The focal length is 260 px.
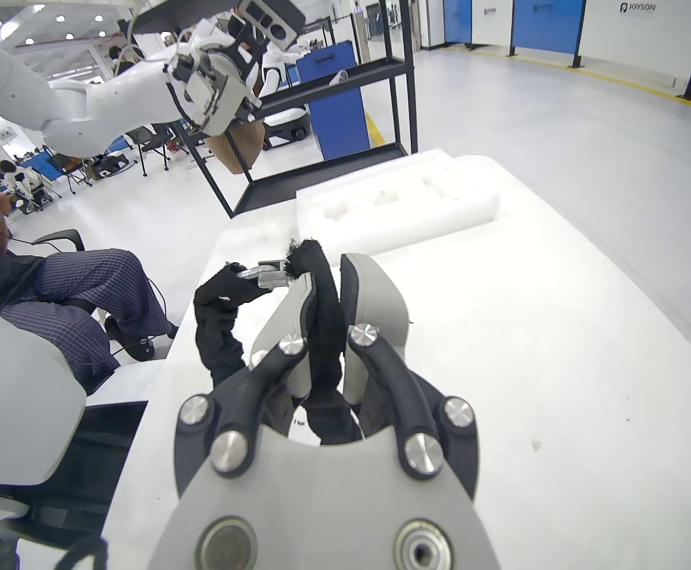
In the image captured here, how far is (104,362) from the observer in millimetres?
778

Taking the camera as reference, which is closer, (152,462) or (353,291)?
(353,291)

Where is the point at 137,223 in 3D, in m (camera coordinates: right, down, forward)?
(-1.921, -0.551, 2.576)

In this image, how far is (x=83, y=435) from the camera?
576 mm

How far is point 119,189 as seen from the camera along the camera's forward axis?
3.626 m

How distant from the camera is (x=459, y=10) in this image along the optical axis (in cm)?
361.5

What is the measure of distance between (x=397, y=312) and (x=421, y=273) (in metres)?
0.281

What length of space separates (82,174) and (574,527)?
637.8 centimetres

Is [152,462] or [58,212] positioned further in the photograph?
[58,212]

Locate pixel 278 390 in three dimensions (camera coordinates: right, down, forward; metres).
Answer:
(-0.016, 0.034, 0.079)

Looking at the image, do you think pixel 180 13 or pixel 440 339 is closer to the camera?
pixel 440 339

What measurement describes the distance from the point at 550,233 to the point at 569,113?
100.43 inches

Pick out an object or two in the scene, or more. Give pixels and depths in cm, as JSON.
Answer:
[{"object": "black sleeve", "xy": [323, 303], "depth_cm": 11.4}]

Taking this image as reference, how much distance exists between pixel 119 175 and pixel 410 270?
18.064 ft

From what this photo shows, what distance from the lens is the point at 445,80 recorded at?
323.0cm

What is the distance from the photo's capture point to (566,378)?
0.715ft

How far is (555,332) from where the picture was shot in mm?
247

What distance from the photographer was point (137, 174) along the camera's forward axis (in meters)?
3.924
